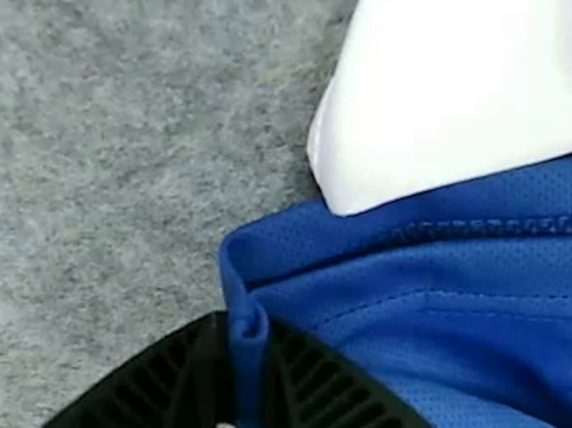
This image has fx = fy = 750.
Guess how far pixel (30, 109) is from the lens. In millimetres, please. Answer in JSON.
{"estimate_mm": 136}
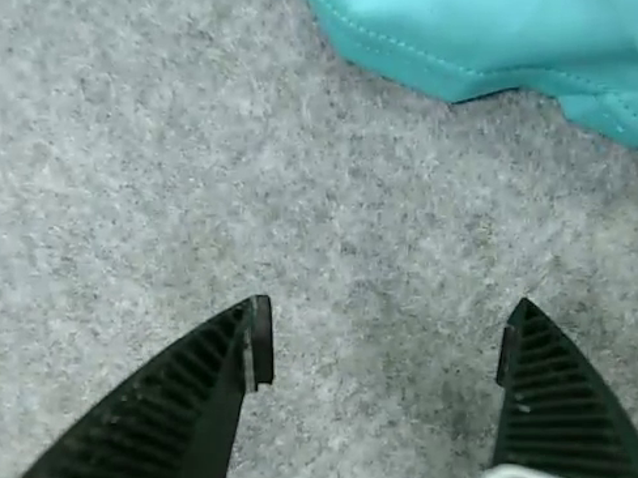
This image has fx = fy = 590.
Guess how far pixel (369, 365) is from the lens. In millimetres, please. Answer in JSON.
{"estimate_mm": 166}
